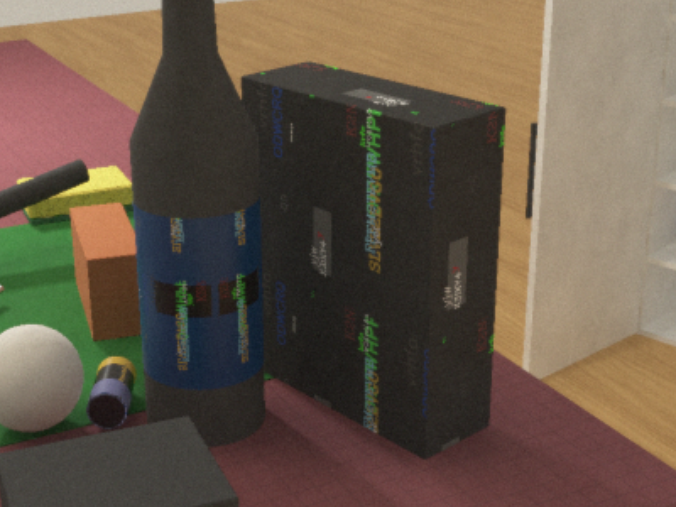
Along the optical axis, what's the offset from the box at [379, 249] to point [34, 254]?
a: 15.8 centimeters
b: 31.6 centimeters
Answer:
b
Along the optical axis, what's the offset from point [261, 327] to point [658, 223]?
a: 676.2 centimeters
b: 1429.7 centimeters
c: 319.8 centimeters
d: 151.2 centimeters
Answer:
d
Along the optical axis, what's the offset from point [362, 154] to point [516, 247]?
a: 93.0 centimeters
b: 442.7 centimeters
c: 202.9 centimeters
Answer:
c
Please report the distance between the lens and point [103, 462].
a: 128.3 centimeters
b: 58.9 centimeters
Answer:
b
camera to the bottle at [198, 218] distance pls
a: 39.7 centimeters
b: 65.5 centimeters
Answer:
b
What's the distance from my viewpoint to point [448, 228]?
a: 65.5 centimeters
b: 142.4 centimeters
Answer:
a
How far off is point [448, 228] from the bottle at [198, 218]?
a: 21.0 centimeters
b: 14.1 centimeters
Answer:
b
